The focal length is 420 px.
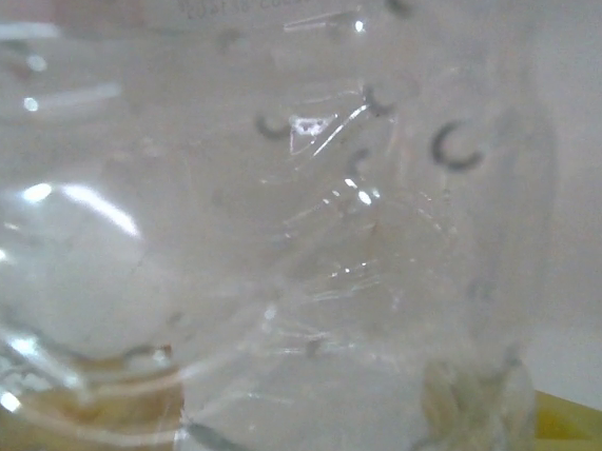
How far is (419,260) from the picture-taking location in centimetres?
18.1

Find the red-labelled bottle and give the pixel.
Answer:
(277,191)

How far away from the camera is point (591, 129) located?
6.25 inches

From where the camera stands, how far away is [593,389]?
17.1cm

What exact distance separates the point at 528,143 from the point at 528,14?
1.88 inches

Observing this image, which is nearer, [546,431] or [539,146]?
[546,431]

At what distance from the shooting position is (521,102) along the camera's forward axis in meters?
0.161

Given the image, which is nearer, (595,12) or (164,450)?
(164,450)

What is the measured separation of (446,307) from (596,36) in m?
0.117

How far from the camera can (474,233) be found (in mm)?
177

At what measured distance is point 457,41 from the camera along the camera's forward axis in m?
0.160

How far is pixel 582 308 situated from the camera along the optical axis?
0.549 ft

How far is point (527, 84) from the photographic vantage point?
0.159 m

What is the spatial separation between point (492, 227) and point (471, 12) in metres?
0.085

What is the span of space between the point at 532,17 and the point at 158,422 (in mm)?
180

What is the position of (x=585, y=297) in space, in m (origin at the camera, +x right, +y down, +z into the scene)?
(0.115, 0.029, 0.167)

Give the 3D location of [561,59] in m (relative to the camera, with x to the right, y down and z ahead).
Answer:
(0.098, -0.063, 0.157)

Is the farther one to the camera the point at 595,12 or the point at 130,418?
the point at 595,12
